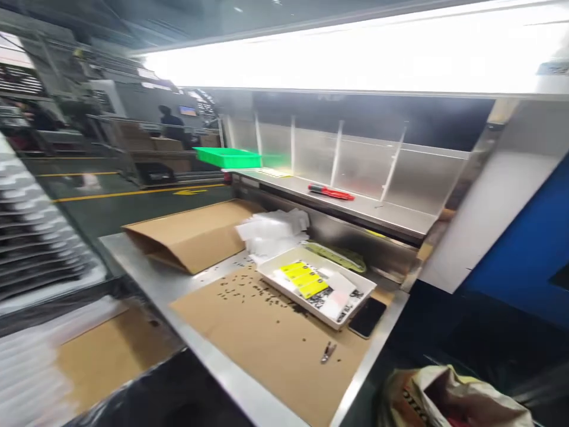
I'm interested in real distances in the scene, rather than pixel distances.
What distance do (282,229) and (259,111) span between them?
643mm

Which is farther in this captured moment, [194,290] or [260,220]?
[260,220]

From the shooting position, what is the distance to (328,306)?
0.606 m

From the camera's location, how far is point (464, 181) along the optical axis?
1.211 ft

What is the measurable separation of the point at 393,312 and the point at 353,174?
2.073 feet

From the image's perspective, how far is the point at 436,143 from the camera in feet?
1.291

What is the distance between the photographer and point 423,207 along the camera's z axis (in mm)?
487

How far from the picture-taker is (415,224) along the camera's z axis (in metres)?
0.524

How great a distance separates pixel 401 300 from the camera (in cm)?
61.0

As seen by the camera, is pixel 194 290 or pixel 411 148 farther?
pixel 194 290

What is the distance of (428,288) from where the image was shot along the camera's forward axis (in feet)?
1.882

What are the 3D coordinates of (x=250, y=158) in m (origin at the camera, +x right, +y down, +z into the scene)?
(-0.133, -0.319, 0.953)

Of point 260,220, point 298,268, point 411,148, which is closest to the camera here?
point 411,148

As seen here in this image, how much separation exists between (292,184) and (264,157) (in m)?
0.218

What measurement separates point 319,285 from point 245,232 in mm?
415

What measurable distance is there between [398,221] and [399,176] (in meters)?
0.200

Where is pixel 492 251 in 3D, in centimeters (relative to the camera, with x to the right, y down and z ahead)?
(57.5, 15.1, 38.9)

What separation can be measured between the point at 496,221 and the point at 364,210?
15.66 inches

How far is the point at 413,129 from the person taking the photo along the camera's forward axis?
42.8cm

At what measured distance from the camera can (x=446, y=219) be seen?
17.17 inches

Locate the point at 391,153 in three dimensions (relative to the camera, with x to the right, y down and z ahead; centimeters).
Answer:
(29.9, -23.6, 50.0)

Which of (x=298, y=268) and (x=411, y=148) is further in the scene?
(x=298, y=268)

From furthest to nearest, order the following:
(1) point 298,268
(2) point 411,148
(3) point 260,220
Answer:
1. (3) point 260,220
2. (1) point 298,268
3. (2) point 411,148
